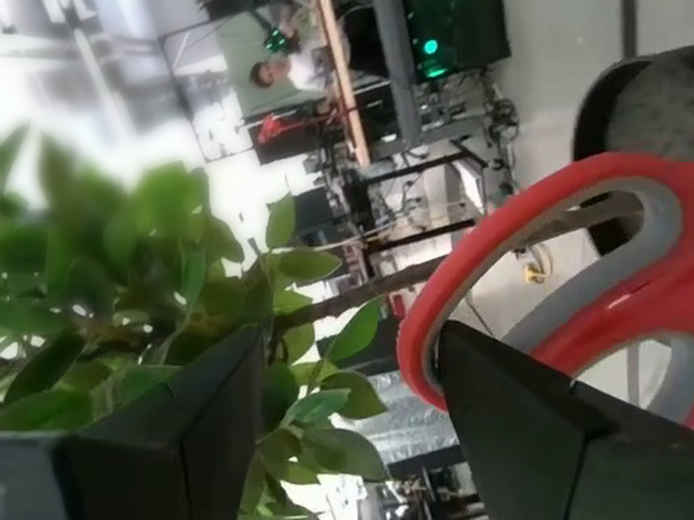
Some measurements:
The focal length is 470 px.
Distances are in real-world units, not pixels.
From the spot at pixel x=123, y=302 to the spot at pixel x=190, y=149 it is 3.76 metres.
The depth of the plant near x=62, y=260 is 0.16 metres.
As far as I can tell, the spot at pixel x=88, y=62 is 3.45 metres from the camera.
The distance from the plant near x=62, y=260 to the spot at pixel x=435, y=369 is 0.13 metres.
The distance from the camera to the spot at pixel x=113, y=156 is 3.64 metres.
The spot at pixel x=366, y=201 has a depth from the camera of 3.51 metres.
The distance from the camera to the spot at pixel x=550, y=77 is 2.08 metres.
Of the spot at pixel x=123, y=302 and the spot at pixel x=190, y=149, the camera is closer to the spot at pixel x=123, y=302.
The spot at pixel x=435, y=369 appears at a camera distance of 0.10 metres.
